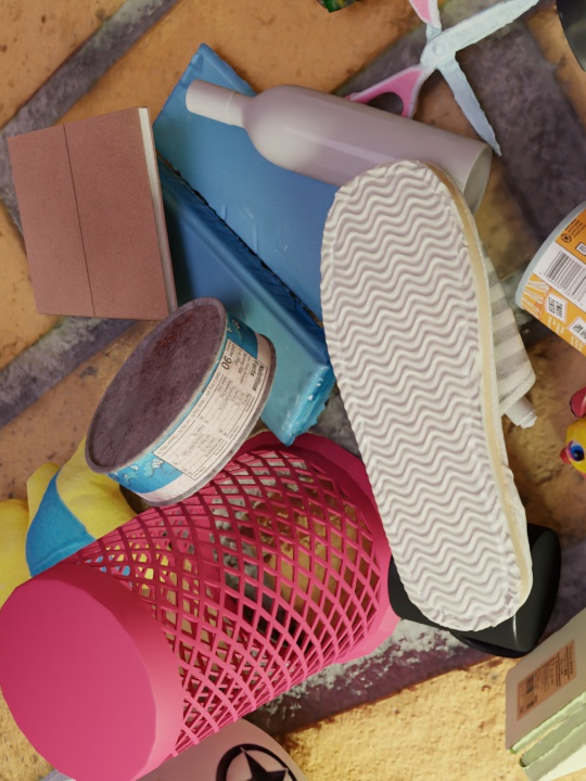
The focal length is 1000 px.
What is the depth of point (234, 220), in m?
0.659
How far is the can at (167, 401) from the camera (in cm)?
62.8
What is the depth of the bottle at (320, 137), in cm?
61.6
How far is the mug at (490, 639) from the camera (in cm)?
64.6
